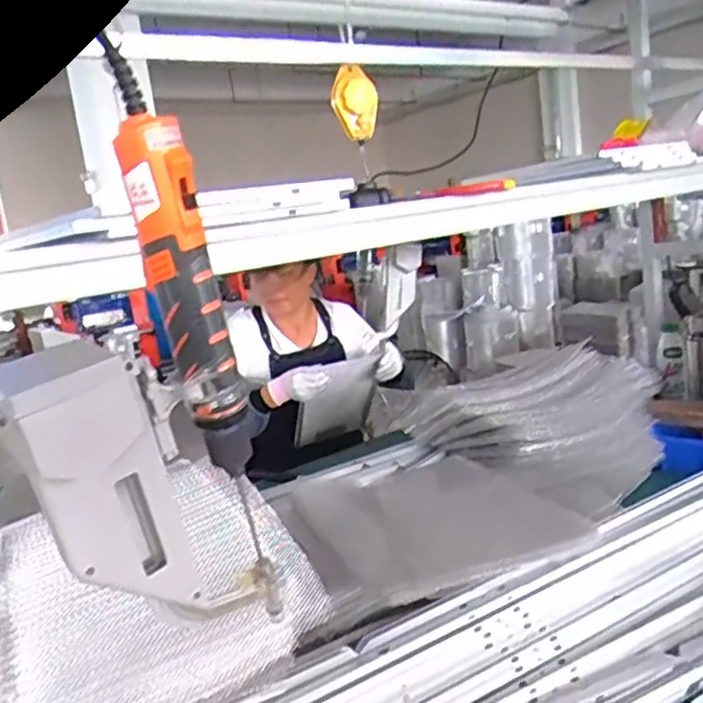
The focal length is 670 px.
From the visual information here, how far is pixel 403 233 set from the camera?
777 mm

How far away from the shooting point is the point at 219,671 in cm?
57.9

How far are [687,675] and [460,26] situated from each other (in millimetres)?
1142

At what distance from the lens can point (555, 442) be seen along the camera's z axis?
1.064 meters

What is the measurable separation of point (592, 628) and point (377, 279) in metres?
0.787

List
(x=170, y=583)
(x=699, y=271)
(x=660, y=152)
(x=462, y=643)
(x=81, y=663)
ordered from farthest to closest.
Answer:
1. (x=699, y=271)
2. (x=660, y=152)
3. (x=462, y=643)
4. (x=81, y=663)
5. (x=170, y=583)

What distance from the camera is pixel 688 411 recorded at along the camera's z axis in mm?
1172

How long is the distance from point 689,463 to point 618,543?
426 mm

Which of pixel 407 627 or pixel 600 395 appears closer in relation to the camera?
pixel 407 627

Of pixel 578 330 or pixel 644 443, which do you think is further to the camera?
pixel 578 330

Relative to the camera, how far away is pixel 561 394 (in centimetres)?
112.4

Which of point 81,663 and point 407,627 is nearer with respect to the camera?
point 81,663

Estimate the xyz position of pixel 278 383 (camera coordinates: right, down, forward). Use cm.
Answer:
(-16.4, 7.2, 150.7)

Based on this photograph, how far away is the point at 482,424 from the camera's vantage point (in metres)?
1.075

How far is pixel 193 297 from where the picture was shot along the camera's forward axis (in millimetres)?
380

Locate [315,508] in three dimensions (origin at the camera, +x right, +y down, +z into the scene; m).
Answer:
(-0.046, 0.200, 0.861)

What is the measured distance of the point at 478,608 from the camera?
699 millimetres

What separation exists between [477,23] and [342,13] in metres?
0.266

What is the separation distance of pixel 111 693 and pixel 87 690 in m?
0.019

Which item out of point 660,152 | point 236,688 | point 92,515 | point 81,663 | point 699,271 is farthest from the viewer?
point 699,271

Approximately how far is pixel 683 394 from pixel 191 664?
1.162 metres

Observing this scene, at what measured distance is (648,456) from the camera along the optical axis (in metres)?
1.176

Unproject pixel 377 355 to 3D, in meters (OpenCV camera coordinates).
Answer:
(0.059, 0.010, 1.503)
